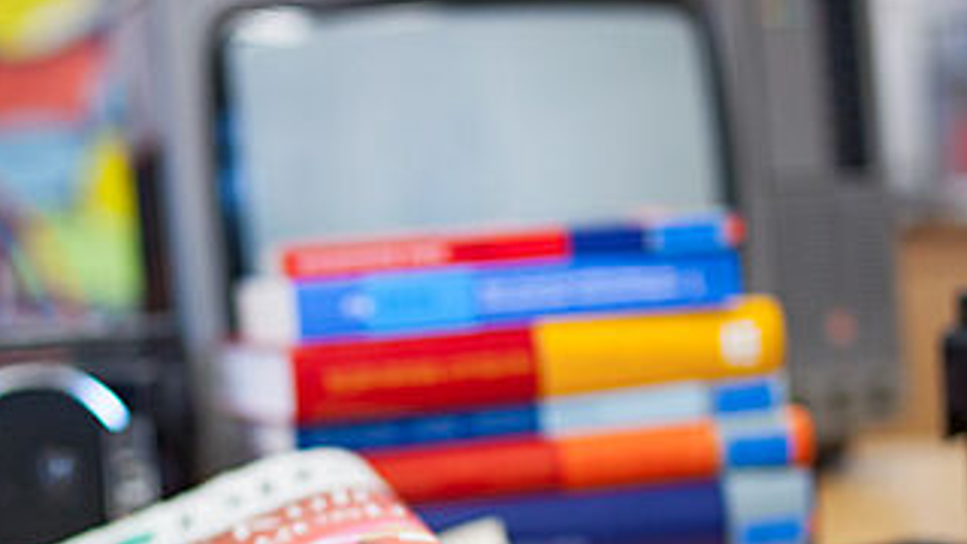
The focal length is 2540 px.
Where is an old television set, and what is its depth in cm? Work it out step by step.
Pixel: (524, 131)
Edges: (131, 95), (874, 155)
Size in pixels = √((874 − 131)² + (155 − 95)²) = 745 px
Actual size ≈ 38.9 cm
Distance = focal length × actual size ÷ size in pixels = 2540 × 38.9 ÷ 745 = 132.6 cm
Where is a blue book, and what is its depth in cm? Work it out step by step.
Pixel: (545, 418)
Edges: (261, 442), (787, 394)
Size in pixels = √((787 − 261)² + (442 − 394)²) = 528 px
Actual size ≈ 21.6 cm
Distance = focal length × actual size ÷ size in pixels = 2540 × 21.6 ÷ 528 = 103.9 cm
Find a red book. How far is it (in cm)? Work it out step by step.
Pixel: (497, 364)
Edges: (225, 388), (781, 333)
Size in pixels = √((781 − 225)² + (388 − 333)²) = 559 px
Actual size ≈ 22.6 cm
Distance = focal length × actual size ÷ size in pixels = 2540 × 22.6 ÷ 559 = 102.7 cm
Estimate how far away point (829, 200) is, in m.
1.370
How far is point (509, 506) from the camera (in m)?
1.034
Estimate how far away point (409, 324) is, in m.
1.025
